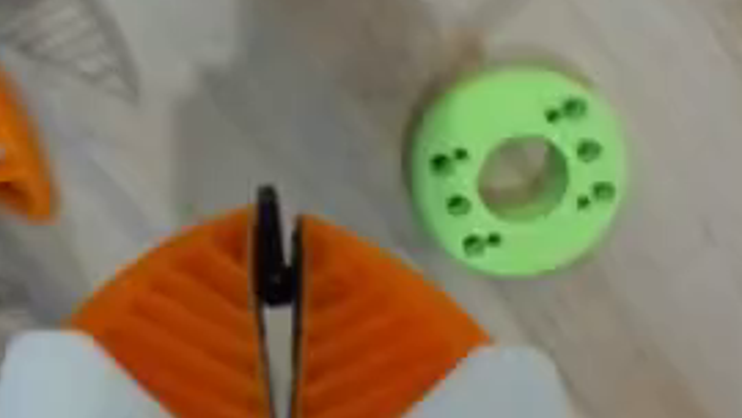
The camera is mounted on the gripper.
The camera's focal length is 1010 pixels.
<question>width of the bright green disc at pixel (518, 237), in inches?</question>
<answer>3.5 in</answer>
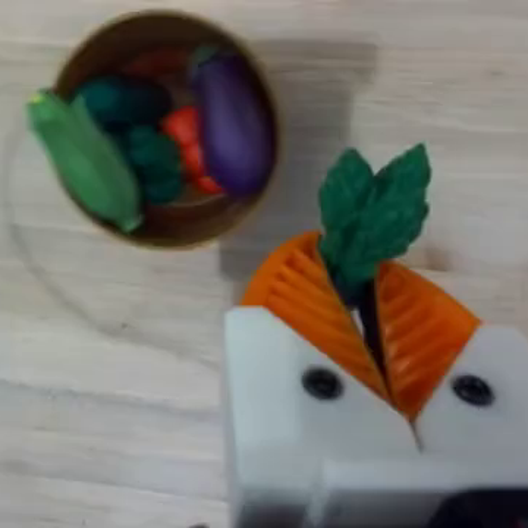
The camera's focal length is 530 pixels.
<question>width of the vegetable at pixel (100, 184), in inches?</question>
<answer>1.5 in</answer>
